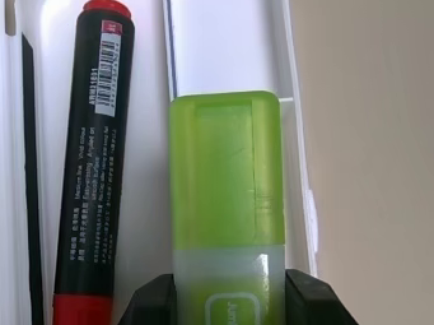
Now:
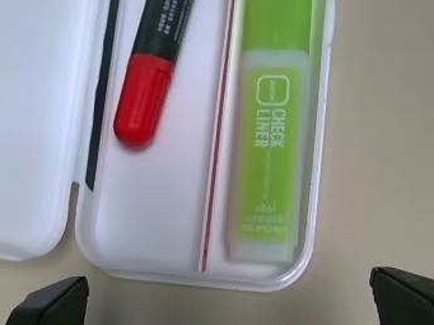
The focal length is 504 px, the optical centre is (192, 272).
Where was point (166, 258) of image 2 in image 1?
out of view
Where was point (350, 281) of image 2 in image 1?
out of view
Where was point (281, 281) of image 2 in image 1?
out of view
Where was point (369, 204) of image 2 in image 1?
out of view
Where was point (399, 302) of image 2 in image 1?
on the gripper
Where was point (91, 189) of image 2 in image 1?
out of view
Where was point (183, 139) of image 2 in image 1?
out of view
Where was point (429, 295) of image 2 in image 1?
on the gripper
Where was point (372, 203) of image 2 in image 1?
out of view
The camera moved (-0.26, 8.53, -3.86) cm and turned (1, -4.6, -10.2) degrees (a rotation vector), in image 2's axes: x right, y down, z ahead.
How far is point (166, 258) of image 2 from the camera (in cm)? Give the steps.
Match in image 1: out of view, so can't triangulate
Depth by eye ≈ 19.1 cm
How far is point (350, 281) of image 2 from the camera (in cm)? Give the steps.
Match in image 1: out of view, so can't triangulate
Depth by eye ≈ 18.4 cm
